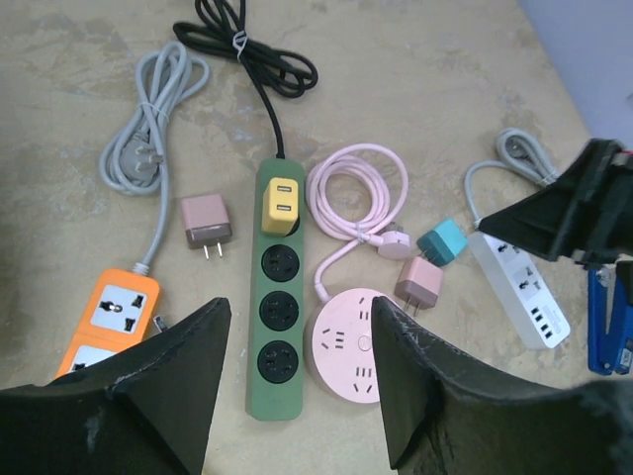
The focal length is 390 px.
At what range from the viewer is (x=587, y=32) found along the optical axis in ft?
2.070

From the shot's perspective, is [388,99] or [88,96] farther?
[388,99]

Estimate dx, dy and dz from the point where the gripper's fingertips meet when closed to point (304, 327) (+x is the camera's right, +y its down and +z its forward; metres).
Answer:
(-0.009, 0.061, 0.235)

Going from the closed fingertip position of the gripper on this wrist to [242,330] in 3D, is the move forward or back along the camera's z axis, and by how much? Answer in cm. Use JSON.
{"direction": "forward", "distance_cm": 21.8}

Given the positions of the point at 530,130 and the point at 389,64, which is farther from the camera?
the point at 530,130

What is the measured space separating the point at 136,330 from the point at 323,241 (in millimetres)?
201

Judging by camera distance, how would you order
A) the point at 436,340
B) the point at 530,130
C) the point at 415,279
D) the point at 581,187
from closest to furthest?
the point at 436,340 < the point at 581,187 < the point at 415,279 < the point at 530,130

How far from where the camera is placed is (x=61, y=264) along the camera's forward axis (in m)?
0.332

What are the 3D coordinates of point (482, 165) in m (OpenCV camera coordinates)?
(0.221, -0.103, 0.526)

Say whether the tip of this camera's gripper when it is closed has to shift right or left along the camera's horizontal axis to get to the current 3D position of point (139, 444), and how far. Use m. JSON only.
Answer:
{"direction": "left", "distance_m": 0.026}

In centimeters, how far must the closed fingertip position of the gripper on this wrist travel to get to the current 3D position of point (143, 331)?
21.7

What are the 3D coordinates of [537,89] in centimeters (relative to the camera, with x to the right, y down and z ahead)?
(35.4, -24.7, 62.3)

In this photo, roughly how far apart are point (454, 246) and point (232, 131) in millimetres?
281

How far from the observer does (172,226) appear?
0.372 m

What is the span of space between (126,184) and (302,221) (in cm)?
16.5

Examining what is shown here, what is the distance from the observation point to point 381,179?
447 mm

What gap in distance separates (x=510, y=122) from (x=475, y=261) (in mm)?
247

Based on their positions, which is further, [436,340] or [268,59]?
[268,59]

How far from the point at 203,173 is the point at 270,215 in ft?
0.380

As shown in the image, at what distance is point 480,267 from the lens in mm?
479

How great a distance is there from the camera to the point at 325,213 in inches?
15.97

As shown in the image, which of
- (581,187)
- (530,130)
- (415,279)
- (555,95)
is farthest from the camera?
(555,95)

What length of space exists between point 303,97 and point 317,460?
39.4 cm

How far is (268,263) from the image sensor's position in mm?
360

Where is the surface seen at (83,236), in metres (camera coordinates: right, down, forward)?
(-0.215, -0.004, 0.344)

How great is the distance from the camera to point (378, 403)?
0.388 metres

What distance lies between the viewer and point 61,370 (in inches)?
11.21
